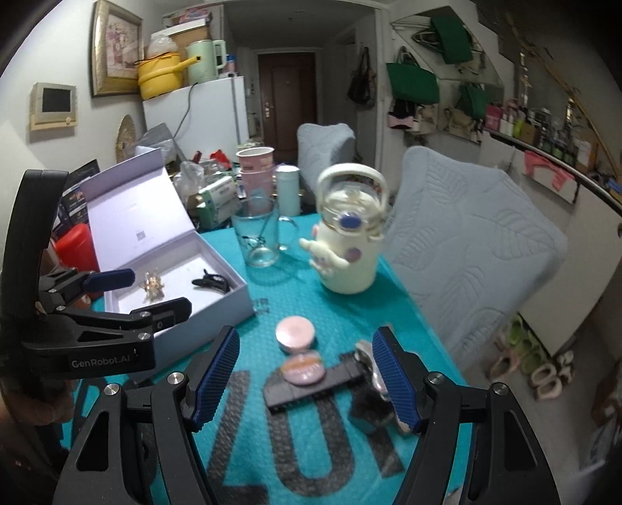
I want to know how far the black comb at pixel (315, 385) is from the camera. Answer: 24.4 cm
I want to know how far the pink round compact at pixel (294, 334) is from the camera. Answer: 29.8 cm
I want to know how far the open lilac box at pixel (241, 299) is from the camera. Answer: 32.7 cm
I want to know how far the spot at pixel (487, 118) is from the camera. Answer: 101.7 cm
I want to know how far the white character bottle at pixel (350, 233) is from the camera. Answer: 29.2 cm
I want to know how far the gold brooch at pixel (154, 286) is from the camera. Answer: 36.4 cm
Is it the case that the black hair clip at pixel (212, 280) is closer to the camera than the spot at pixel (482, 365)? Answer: yes
